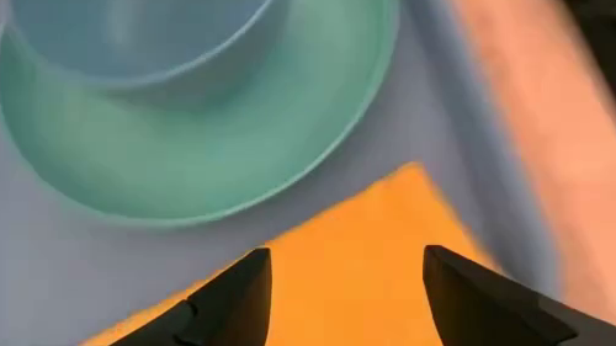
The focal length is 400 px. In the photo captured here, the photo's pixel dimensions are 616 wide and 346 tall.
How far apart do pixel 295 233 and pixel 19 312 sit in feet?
0.57

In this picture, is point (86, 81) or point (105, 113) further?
point (105, 113)

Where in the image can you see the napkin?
[341,321]

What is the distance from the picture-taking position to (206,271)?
0.750ft

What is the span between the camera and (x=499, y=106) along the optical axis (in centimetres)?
24.0

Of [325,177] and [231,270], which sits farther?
[325,177]

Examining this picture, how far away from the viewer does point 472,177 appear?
0.22m

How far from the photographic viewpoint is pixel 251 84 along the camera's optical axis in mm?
255

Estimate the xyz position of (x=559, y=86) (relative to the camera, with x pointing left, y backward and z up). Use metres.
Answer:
(-0.151, -0.240, 0.052)

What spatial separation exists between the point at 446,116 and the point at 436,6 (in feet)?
0.22

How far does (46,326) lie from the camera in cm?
22.9

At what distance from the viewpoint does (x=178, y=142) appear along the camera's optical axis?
0.825ft

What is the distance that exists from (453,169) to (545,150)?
0.05 m

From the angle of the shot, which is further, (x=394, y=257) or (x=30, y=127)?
(x=30, y=127)

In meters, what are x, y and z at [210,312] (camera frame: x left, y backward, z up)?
(0.017, -0.068, -0.024)

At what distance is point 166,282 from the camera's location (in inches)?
9.03

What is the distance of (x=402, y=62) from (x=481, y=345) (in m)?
0.21

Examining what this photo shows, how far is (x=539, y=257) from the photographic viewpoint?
0.19 m
